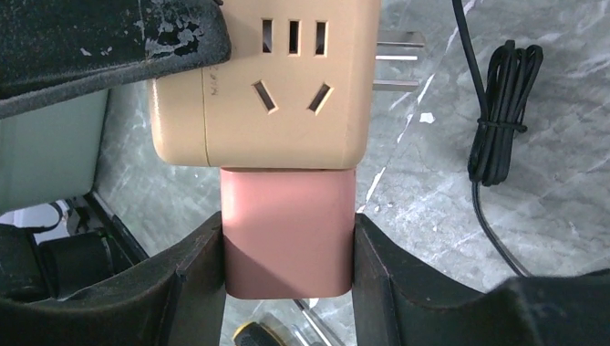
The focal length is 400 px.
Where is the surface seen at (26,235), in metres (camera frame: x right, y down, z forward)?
(-0.265, 0.059, 0.377)

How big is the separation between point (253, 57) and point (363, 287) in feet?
0.218

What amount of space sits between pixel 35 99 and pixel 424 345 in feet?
0.294

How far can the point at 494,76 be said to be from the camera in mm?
187

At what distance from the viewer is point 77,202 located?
477mm

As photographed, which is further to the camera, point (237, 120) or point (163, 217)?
point (163, 217)

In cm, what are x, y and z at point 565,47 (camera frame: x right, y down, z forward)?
(11.5, -5.5, 17.2)

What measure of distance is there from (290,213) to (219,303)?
36 millimetres

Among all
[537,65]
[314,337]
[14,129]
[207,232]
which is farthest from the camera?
[14,129]

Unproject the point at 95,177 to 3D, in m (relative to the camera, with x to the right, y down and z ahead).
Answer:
(-0.247, 0.005, 0.467)

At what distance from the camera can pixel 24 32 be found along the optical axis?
0.268 ft

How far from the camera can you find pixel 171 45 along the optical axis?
0.279 ft

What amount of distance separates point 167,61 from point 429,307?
7.2 cm

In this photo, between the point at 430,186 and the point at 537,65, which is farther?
the point at 430,186

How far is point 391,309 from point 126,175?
0.403 m

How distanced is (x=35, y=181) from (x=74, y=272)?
0.101 meters

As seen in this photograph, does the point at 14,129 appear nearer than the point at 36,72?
No

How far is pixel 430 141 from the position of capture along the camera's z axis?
0.213 metres

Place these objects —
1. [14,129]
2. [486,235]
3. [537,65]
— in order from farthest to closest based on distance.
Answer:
[14,129] → [486,235] → [537,65]

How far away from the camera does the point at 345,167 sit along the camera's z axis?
10.7 centimetres

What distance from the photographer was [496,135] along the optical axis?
0.606 feet

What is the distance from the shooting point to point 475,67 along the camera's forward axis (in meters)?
0.196

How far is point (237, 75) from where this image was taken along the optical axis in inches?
3.75
